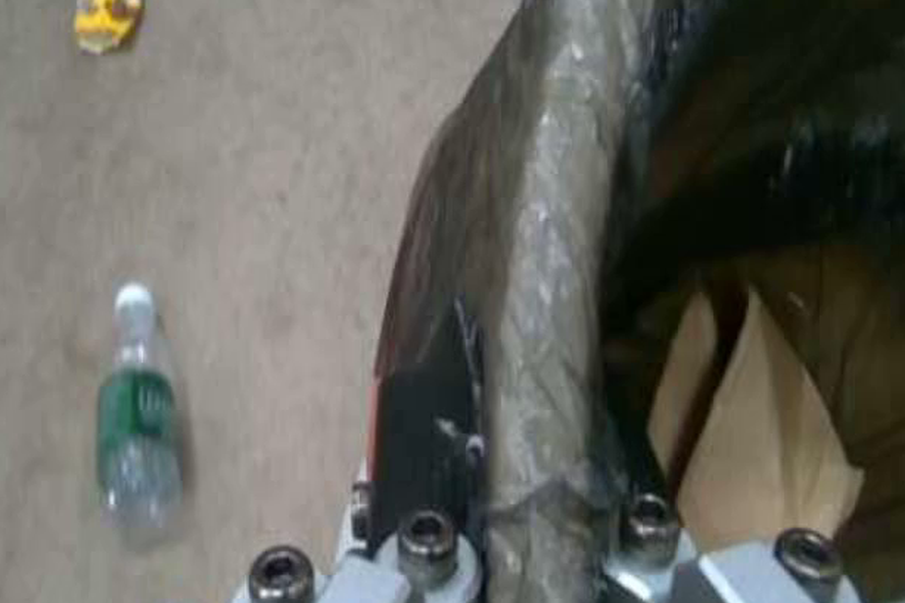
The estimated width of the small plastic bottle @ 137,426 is 53 mm.
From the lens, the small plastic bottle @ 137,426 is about 509 mm away.
